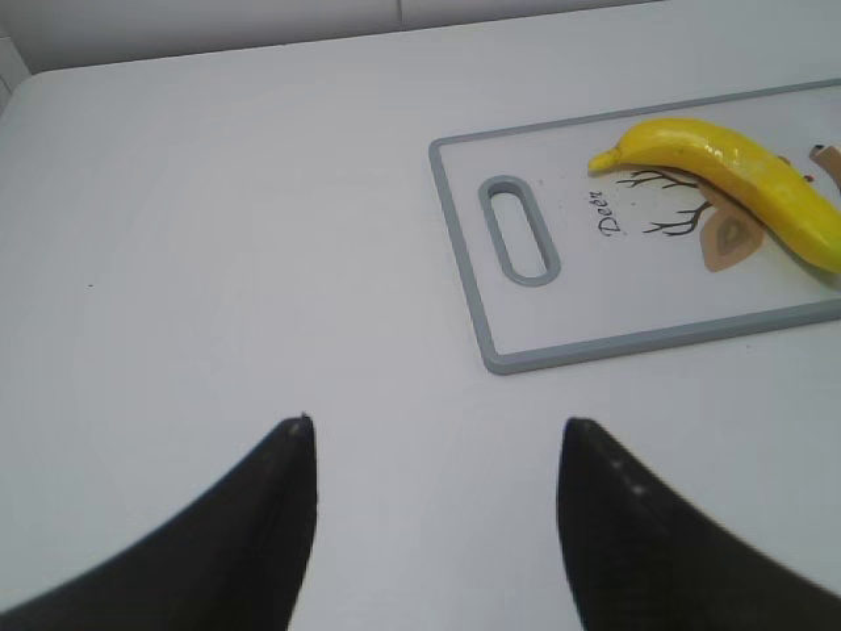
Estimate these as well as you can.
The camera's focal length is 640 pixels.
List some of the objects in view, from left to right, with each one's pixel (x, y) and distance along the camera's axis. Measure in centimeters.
- white cutting board: [620, 287], 41.7 cm
- yellow banana: [773, 189], 42.4 cm

